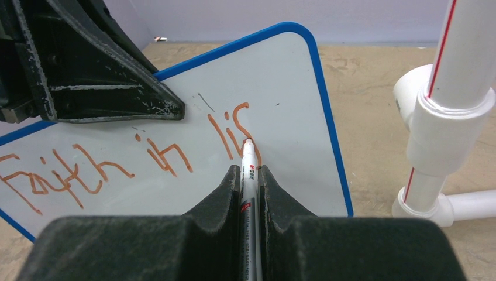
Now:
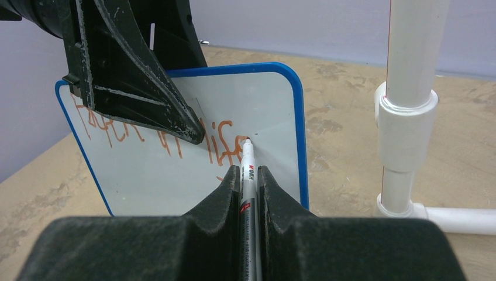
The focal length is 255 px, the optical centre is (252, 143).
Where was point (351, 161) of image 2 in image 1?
[353, 154]
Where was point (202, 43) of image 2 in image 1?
[159, 39]
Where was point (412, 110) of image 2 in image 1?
[467, 112]
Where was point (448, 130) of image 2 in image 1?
hidden
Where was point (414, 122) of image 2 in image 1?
[468, 125]
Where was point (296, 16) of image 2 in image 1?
[262, 0]
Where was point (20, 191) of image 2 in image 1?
out of view
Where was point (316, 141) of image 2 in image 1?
hidden
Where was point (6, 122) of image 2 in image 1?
out of view
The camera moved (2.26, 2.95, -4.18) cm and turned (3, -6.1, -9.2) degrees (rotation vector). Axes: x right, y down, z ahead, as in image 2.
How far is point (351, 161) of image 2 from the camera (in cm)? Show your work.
Match in image 1: (353, 154)
Lens distortion: small
Without the rotation = (353, 154) rotated by (-3, 6.1, 9.2) degrees = (382, 187)
Disparity in x = 382 - 351 = 31 px
Pixels from centre = 382 - 252 = 130 px
Depth = (focal length × move right - pixels from centre × move ahead) / disparity = (255 × 2.26 - 130 × (-4.18)) / 31 = (576.3 - (-543.4)) / 31 = 1119.7 / 31 = 36.1 cm
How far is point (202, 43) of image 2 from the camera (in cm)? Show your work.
Match in image 1: (159, 39)
Lens distortion: small
Without the rotation = (159, 39) rotated by (-3, 6.1, 9.2) degrees = (206, 46)
Disparity in x = 206 - 202 = 4 px, too small to triangulate
Depth ≈ 85.1 cm
